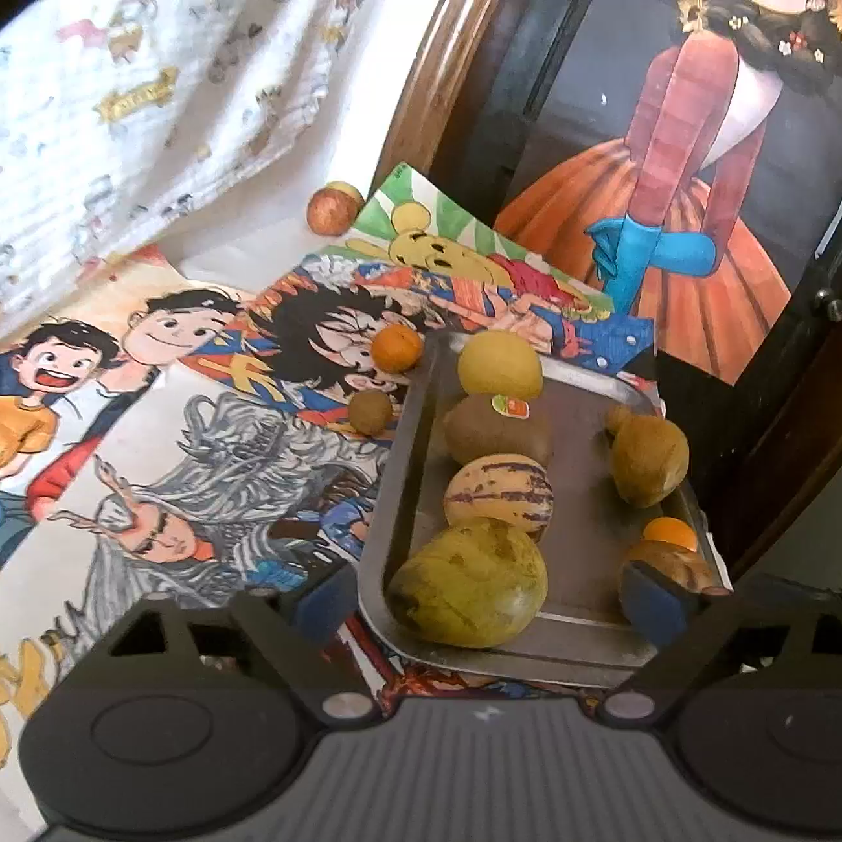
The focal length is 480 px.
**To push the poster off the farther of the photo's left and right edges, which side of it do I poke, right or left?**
right

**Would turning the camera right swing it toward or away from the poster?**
toward

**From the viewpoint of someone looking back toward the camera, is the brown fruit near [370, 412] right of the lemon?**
yes

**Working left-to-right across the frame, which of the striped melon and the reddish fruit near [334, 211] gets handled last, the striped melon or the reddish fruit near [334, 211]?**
the striped melon

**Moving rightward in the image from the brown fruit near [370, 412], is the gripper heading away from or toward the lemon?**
toward

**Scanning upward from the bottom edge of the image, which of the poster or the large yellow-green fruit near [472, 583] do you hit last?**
the poster

